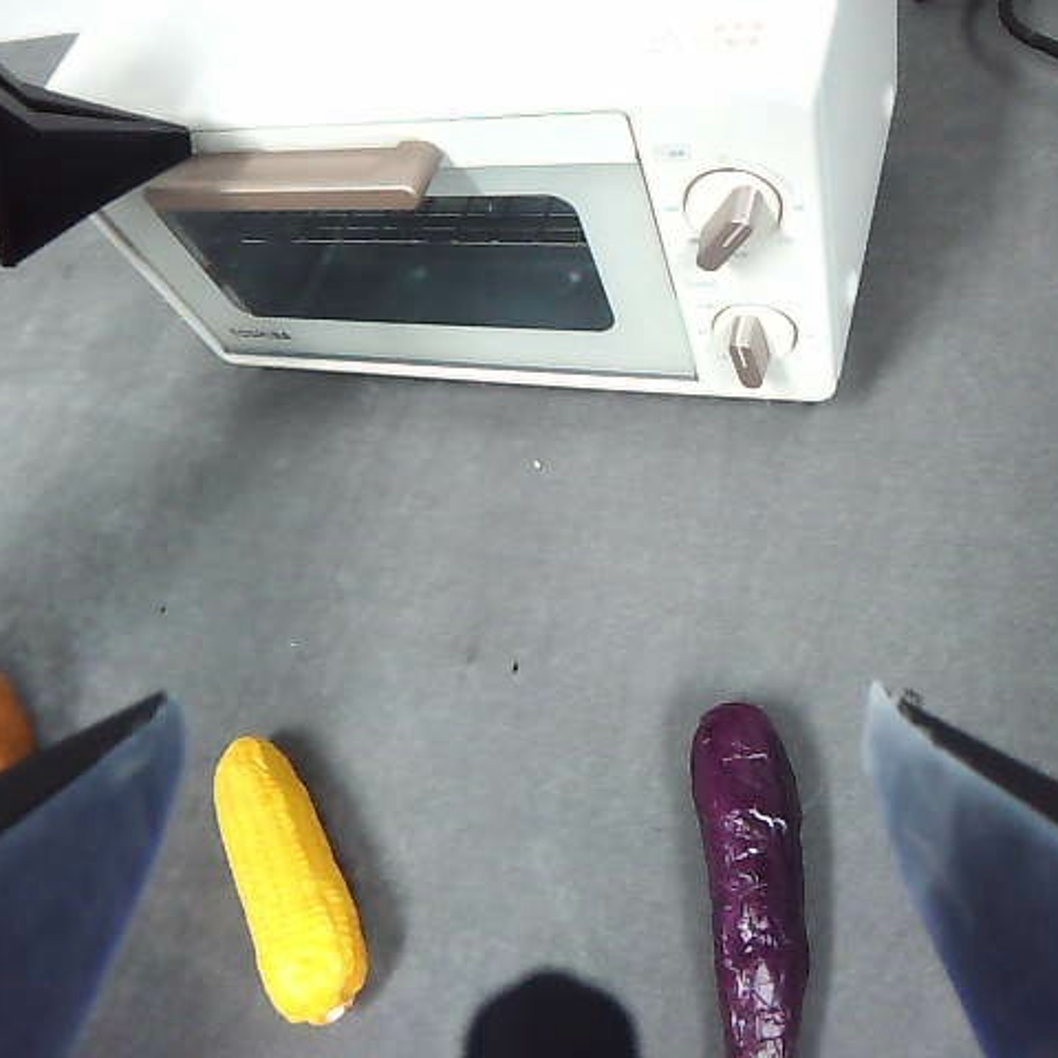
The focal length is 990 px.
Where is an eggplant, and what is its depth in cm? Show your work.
Position in the image: (754, 871)
Opposite edges: (710, 886), (802, 874)
Apparent size = √((802 - 710)² + (886 - 874)²) = 93 px
True size ≈ 3.5 cm
Depth = focal length · true size / apparent size = 990 · 3.5 / 93 = 37.3 cm
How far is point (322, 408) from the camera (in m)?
0.595
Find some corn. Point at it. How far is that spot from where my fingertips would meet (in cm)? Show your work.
Where the fingertips would meet: at (537, 717), depth ≈ 13.4 cm
Corn: at (289, 876), depth ≈ 41.7 cm
Ahead = object depth - fingertip depth = 41.7 - 13.4 = 28.3 cm
Right of the fingertips ≈ -10.4 cm
Down from the fingertips ≈ 12.1 cm
Total distance = √(ahead² + right² + down²) = √(28.3² + (-10.4)² + 12.1²) = 32.5 cm
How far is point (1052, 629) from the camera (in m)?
0.415
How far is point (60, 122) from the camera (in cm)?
39.1
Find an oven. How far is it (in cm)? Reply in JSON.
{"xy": [543, 199], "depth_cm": 40.6}
